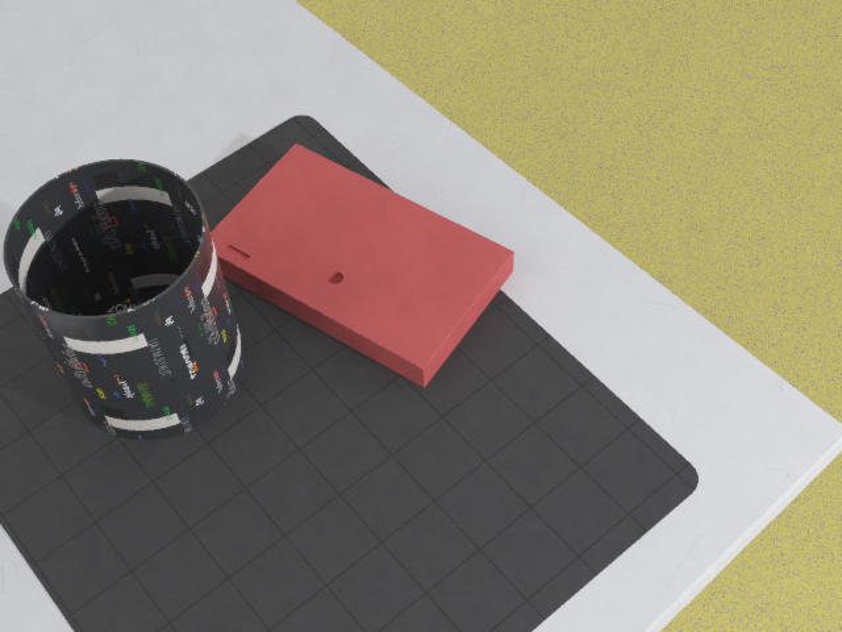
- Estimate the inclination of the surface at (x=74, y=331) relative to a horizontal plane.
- 90 deg.
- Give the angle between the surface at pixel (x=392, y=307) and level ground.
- 0 deg.
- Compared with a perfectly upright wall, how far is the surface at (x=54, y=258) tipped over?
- 0 deg.
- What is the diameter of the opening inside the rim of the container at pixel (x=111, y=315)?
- 0.11 meters.
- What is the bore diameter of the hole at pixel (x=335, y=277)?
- 0.01 meters.
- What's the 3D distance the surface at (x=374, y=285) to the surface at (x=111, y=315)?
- 0.20 meters.
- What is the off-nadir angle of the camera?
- 34 deg.
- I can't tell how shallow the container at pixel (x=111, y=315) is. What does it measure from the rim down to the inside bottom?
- 0.13 meters.
